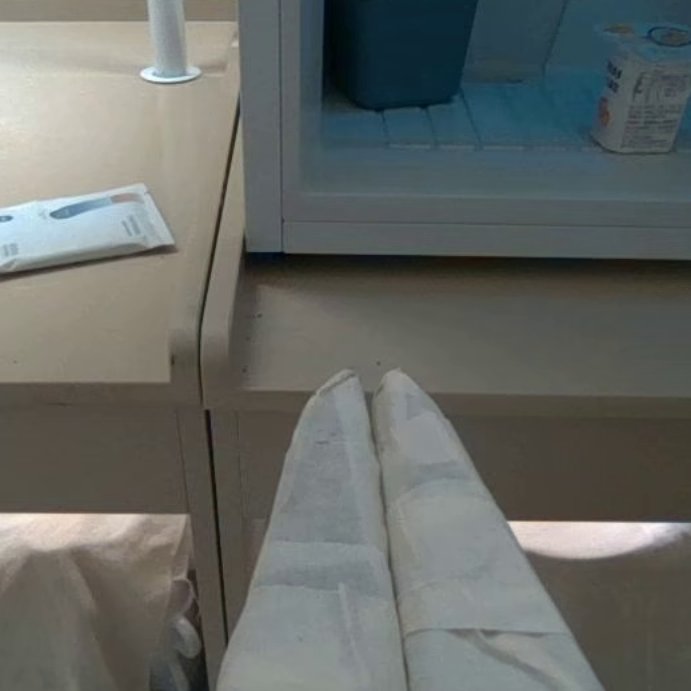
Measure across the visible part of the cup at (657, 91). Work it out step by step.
Physical span ≈ 7.2 cm
Opposite edges: (651, 153), (664, 26)
Span in the image = √((664 - 651)² + (153 - 26)²) = 128 px
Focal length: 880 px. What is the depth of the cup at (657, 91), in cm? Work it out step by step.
Distance from the camera = focal length · physical span / span in the image = 880 · 7.2 / 128 = 49.5 cm
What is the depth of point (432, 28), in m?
0.557
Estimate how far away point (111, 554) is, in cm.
73.9
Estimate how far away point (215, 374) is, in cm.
44.1
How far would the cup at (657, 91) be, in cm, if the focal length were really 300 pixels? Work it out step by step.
Distance from the camera = focal length · physical span / span in the image = 300 · 7.2 / 128 = 16.9 cm
